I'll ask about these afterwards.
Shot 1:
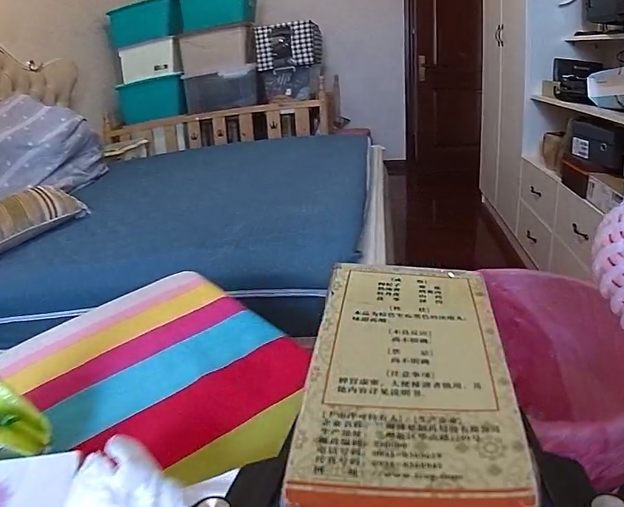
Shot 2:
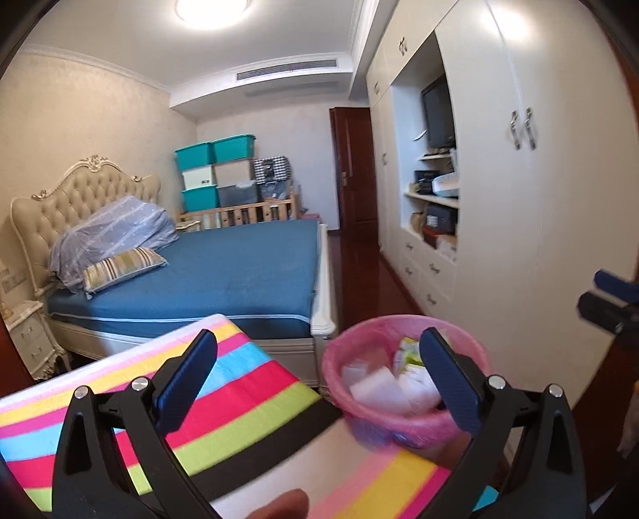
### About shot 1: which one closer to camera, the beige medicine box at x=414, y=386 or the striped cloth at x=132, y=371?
The beige medicine box.

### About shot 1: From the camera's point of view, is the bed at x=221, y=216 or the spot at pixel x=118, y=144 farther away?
The spot at pixel x=118, y=144.

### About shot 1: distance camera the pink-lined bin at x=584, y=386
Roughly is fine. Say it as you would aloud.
Thirty-seven centimetres.

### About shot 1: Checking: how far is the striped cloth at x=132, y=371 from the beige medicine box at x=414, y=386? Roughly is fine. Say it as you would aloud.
Thirty-three centimetres.

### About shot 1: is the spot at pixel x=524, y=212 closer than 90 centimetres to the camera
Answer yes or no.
No.

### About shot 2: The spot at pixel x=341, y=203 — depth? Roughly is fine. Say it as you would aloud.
Three hundred eighty-two centimetres.

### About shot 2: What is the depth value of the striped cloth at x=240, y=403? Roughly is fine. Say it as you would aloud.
Twenty-seven centimetres.

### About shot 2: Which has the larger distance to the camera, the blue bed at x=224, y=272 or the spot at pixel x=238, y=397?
The blue bed at x=224, y=272.

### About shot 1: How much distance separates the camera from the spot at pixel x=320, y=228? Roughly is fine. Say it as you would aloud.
One hundred one centimetres.

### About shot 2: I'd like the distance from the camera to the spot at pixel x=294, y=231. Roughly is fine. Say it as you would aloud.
One hundred eighty-three centimetres.

